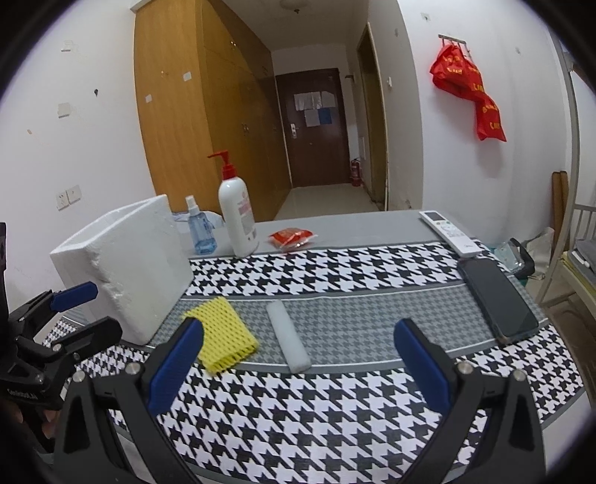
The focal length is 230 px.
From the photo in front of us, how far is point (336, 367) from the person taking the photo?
20.5 centimetres

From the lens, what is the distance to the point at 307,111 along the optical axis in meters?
3.211

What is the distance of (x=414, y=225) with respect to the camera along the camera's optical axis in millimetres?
445

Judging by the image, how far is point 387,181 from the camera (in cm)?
193.4

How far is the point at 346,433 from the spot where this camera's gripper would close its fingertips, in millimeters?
119

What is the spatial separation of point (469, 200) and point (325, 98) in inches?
117.24

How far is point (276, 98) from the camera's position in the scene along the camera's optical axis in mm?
3098

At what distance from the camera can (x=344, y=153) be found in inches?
138.08

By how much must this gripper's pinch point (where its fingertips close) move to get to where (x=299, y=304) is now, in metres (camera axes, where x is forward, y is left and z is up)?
(0.165, -0.001, -0.030)

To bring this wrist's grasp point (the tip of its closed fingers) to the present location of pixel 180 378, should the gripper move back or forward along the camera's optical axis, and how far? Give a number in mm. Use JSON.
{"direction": "back", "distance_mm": 52}

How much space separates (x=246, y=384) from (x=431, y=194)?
1.369 metres

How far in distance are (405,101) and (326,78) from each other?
2557mm

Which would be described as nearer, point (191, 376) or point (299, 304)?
point (191, 376)

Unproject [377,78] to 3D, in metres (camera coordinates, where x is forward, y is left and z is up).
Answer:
(1.922, -0.904, 2.002)

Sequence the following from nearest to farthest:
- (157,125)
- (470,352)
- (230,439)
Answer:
(230,439)
(470,352)
(157,125)

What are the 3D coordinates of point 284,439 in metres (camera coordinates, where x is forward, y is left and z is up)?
(0.143, 0.012, -0.156)

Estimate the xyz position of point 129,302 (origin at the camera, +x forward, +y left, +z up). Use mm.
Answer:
(227, 215, -62)

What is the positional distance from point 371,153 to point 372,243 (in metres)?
2.500

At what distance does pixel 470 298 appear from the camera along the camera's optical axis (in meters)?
0.238

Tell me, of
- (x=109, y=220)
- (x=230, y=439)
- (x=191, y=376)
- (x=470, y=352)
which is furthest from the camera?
(x=109, y=220)

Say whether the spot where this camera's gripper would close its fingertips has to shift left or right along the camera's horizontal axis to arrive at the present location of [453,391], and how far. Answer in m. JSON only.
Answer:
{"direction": "right", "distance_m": 0.051}

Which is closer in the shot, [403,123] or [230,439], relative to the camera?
[230,439]

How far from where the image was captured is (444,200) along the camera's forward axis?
1.160m

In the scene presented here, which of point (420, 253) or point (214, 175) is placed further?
point (214, 175)

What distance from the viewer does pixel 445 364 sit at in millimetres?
65

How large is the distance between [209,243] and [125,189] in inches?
49.75

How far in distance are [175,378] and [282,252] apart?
1.159ft
